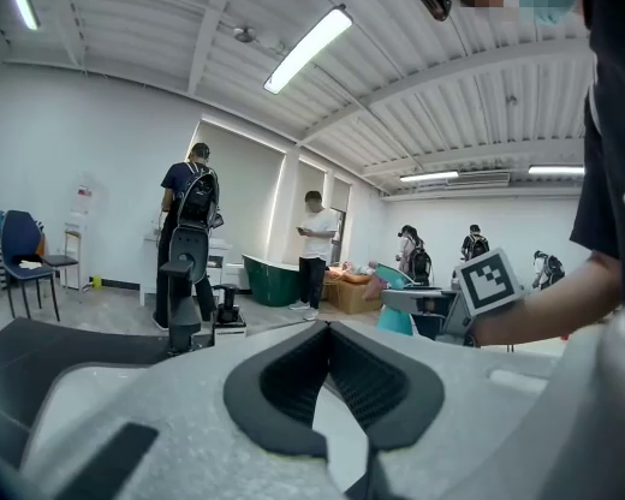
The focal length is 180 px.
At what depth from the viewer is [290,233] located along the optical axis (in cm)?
340.7

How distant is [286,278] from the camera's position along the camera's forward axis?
102.44 inches

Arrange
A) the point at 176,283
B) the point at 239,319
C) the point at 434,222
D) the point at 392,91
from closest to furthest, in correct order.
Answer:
the point at 176,283 < the point at 239,319 < the point at 392,91 < the point at 434,222

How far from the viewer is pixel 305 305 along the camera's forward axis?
2.608 m

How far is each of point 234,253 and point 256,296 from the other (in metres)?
0.805

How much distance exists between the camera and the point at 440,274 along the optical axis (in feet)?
11.970

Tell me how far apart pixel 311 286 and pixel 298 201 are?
1.758m

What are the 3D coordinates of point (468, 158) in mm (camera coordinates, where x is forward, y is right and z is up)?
(2141, 2543, 1481)

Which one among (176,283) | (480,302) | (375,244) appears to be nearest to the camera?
(480,302)

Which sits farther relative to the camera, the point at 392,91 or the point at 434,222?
the point at 434,222

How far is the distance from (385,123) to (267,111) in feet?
6.136

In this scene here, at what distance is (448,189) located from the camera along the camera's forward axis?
331.0 cm

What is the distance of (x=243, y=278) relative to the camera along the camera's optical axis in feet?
9.330

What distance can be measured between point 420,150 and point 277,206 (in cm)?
284.6

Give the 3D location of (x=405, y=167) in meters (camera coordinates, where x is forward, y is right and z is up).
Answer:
(3.116, 1.848, 1.634)

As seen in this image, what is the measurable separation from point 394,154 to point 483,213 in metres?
2.404

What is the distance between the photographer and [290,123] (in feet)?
8.782

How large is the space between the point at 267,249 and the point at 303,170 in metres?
1.712

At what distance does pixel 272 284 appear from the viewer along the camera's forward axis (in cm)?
256.4

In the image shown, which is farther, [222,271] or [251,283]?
[251,283]

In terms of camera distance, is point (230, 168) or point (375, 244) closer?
point (230, 168)

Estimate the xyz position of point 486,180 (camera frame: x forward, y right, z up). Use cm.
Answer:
(245.8, 333.9, 128.5)

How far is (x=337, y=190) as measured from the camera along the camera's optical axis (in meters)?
4.015
